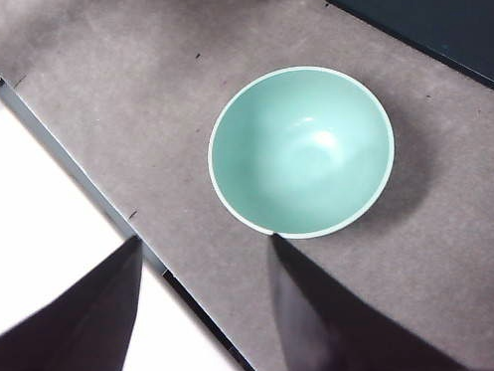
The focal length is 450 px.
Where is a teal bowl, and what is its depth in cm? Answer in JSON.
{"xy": [301, 145], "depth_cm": 34.9}
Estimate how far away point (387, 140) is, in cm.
27.4
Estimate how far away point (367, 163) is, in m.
0.302
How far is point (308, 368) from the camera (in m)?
0.089
